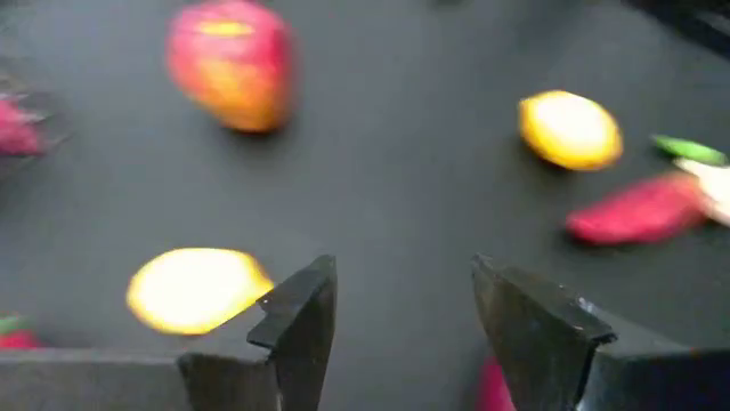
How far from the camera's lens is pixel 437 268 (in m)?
0.276

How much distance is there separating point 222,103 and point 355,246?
13.5cm

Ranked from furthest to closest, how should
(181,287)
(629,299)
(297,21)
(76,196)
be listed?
1. (297,21)
2. (629,299)
3. (76,196)
4. (181,287)

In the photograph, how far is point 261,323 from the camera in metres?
0.065

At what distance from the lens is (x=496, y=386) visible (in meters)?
0.206

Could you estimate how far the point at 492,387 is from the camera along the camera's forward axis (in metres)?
0.208

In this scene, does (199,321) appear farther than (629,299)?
No

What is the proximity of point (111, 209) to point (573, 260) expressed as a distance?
1.149 ft

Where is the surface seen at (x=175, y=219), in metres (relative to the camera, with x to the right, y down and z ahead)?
(-0.137, 0.008, 0.262)

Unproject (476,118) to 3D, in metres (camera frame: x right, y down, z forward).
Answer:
(0.099, -0.083, 0.337)

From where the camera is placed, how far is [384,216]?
286 millimetres

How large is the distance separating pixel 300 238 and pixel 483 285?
7.54 inches

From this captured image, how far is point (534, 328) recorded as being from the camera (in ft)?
0.239

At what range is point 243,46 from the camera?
0.229 m

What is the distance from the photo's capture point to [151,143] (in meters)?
0.282

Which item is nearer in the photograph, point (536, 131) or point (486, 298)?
point (486, 298)

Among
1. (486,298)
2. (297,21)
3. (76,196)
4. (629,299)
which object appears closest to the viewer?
(486,298)

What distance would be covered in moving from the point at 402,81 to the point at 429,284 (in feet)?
0.617

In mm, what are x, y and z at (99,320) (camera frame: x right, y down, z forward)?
(-169, 70, 230)

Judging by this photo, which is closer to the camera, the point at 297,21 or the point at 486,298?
the point at 486,298

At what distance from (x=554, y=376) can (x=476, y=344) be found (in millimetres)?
206

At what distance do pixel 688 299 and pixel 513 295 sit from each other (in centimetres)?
31.8

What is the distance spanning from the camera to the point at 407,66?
35.0 centimetres
